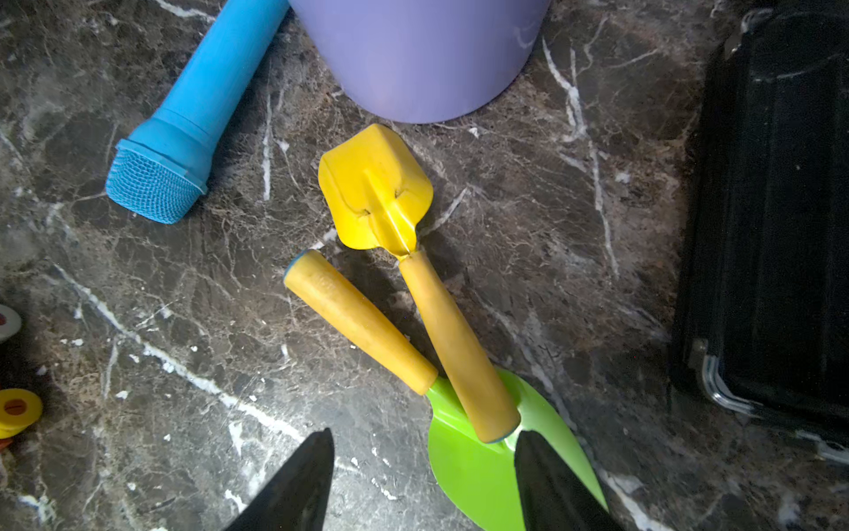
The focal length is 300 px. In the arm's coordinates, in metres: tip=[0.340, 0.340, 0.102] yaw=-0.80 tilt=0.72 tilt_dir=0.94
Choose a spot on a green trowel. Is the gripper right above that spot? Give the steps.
Green trowel: at (464, 454)
Where the gripper would land: (441, 404)
Gap right in the image ≈ 0.012 m
Gap up in the image ≈ -0.025 m
Image right, in the arm's axes = (cos(yaw), sin(yaw)) = (cos(-0.80), sin(-0.80)) = (0.697, -0.717)
Image up, in the arm's axes = (-sin(yaw), cos(yaw)) = (0.717, 0.697)
Move = gap right * image right + gap up * image up = 0.012 * (0.697, -0.717) + (-0.025) * (0.717, 0.697) = (-0.010, -0.026) m
New position = tip + move = (0.340, 0.340) + (-0.010, -0.026) = (0.330, 0.314) m
Length of the move = sqrt((-0.010)^2 + (-0.026)^2) = 0.028 m
Lined up (within 0.02 m)? 0.028 >= 0.02, so no
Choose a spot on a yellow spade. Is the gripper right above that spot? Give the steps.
Yellow spade: at (425, 289)
Where the gripper would land: (441, 404)
Gap right in the image ≈ -0.007 m
Gap up in the image ≈ 0.058 m
Image right, in the arm's axes = (cos(yaw), sin(yaw)) = (cos(-0.80), sin(-0.80)) = (0.697, -0.717)
Image up, in the arm's axes = (-sin(yaw), cos(yaw)) = (0.717, 0.697)
Move = gap right * image right + gap up * image up = -0.007 * (0.697, -0.717) + 0.058 * (0.717, 0.697) = (0.037, 0.045) m
New position = tip + move = (0.340, 0.340) + (0.037, 0.045) = (0.377, 0.385) m
Length of the move = sqrt(0.037^2 + 0.045^2) = 0.058 m
Lined up (within 0.02 m)? 0.058 >= 0.02, so no
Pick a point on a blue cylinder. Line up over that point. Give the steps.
Blue cylinder: at (193, 105)
Where the gripper would land: (441, 404)
Gap right in the image ≈ -0.161 m
Gap up in the image ≈ 0.174 m
Image right, in the arm's axes = (cos(yaw), sin(yaw)) = (cos(-0.80), sin(-0.80)) = (0.697, -0.717)
Image up, in the arm's axes = (-sin(yaw), cos(yaw)) = (0.717, 0.697)
Move = gap right * image right + gap up * image up = -0.161 * (0.697, -0.717) + 0.174 * (0.717, 0.697) = (0.013, 0.237) m
New position = tip + move = (0.340, 0.340) + (0.013, 0.237) = (0.353, 0.577) m
Length of the move = sqrt(0.013^2 + 0.237^2) = 0.237 m
Lined up already (within 0.02 m)? 0.237 >= 0.02, so no
